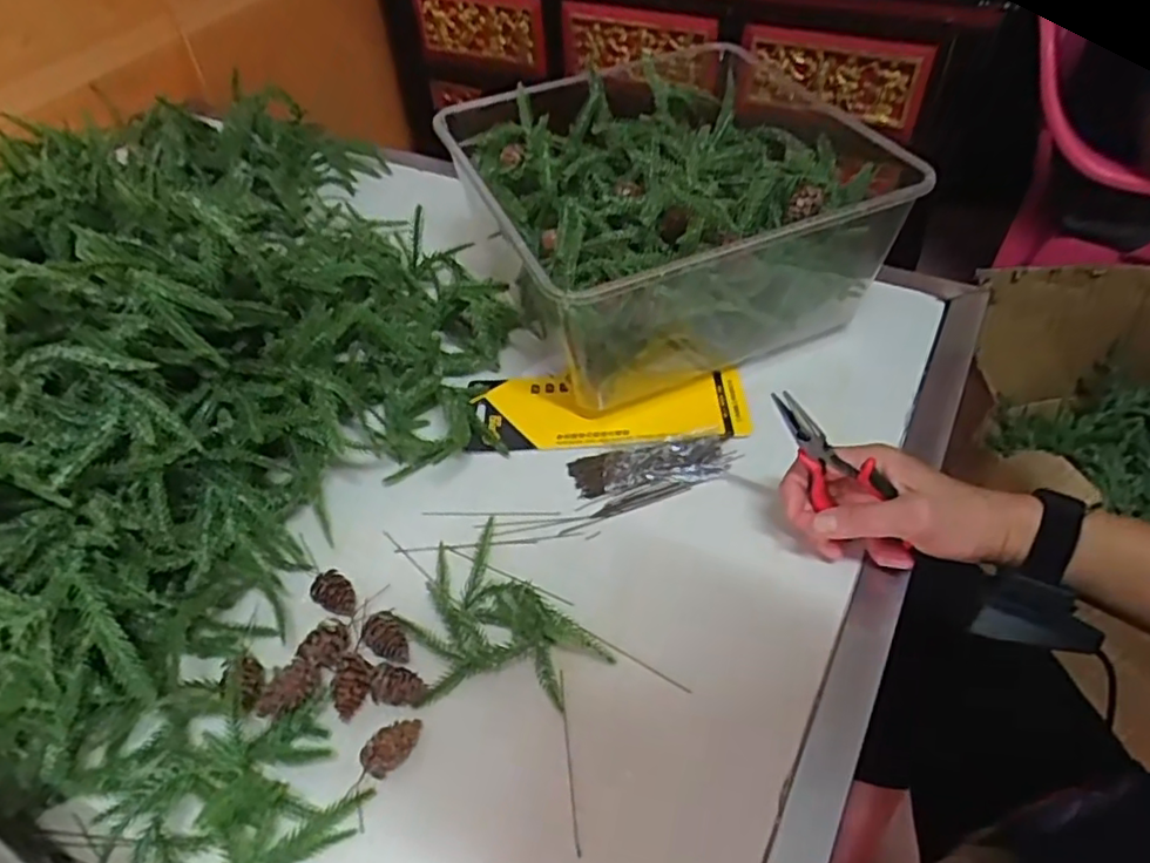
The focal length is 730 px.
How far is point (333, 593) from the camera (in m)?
0.473
